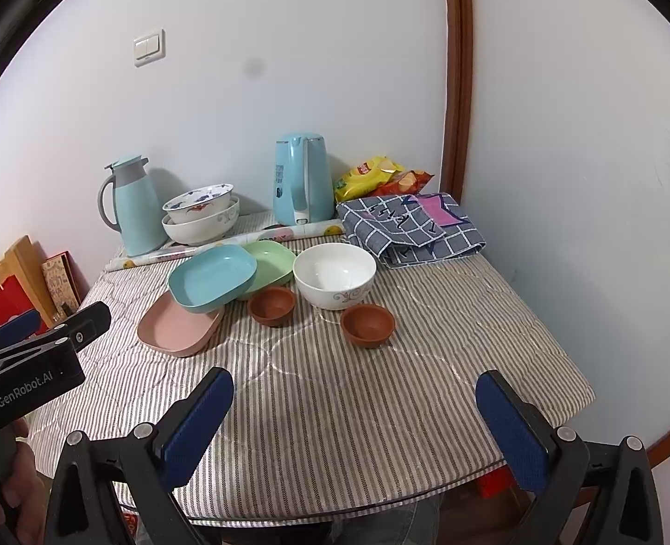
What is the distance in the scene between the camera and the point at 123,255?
61.1cm

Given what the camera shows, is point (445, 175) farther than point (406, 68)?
Yes

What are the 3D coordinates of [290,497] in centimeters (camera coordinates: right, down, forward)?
(-4.7, 21.4, 20.9)

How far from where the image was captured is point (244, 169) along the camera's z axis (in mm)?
688

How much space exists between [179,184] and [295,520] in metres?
0.769

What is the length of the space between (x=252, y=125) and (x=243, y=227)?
265mm

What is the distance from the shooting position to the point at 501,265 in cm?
63.4

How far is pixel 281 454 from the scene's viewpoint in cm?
24.9

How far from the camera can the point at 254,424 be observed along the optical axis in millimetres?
277

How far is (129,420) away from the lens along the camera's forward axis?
0.264 m

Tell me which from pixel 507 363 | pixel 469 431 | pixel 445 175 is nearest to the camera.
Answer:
pixel 469 431

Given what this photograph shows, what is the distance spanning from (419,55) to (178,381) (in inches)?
34.86

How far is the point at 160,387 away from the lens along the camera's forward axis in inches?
12.19

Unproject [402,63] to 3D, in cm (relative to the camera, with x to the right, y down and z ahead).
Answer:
(16.6, -55.7, 59.4)

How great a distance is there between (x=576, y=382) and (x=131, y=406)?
0.619m

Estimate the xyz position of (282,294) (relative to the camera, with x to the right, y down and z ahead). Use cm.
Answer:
(-7.9, 3.3, 42.6)

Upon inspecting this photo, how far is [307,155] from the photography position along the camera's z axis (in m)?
0.558

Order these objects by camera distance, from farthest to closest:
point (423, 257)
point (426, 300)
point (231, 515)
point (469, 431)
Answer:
point (423, 257) → point (426, 300) → point (469, 431) → point (231, 515)

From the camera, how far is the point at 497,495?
25.47 inches

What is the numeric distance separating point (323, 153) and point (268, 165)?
0.182 metres

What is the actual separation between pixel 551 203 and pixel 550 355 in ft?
1.001

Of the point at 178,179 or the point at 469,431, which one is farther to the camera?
the point at 178,179
